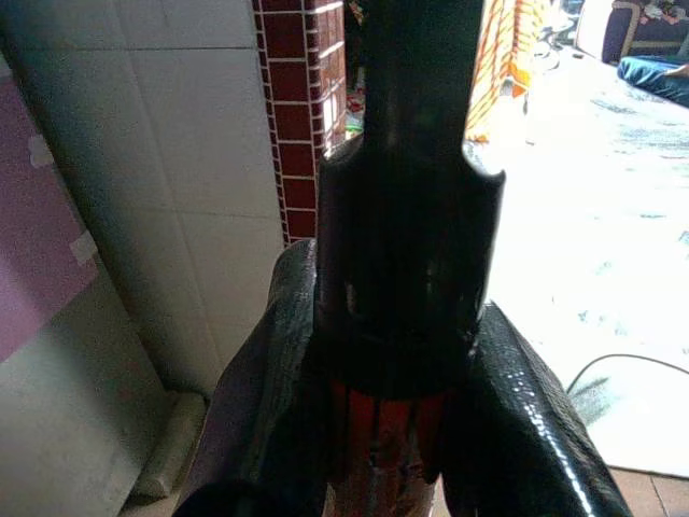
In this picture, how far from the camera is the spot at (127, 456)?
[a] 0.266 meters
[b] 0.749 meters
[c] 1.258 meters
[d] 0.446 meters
b
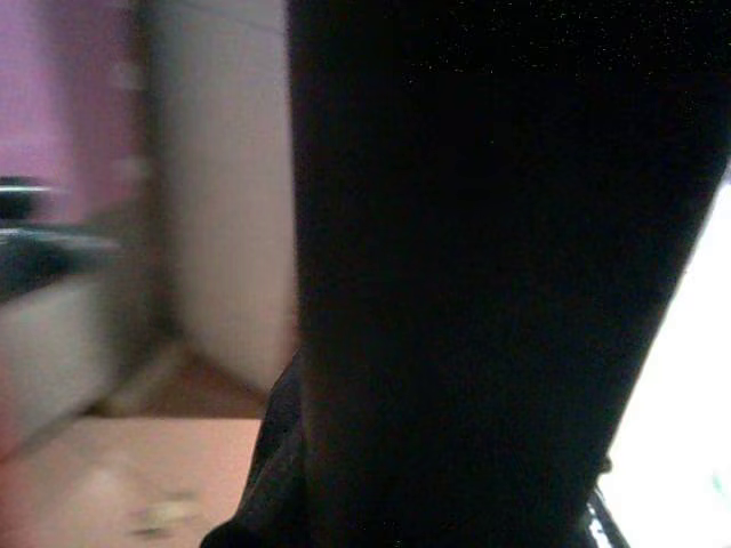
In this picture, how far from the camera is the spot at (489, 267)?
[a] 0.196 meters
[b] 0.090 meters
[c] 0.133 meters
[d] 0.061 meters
d
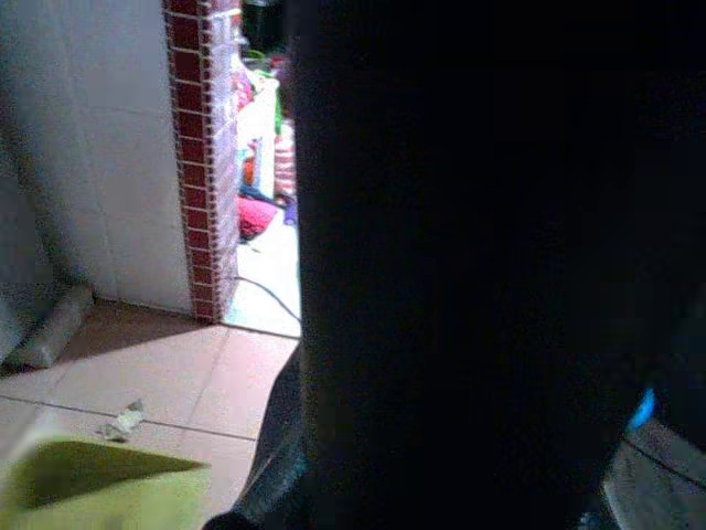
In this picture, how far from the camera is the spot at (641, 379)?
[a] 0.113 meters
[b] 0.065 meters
b
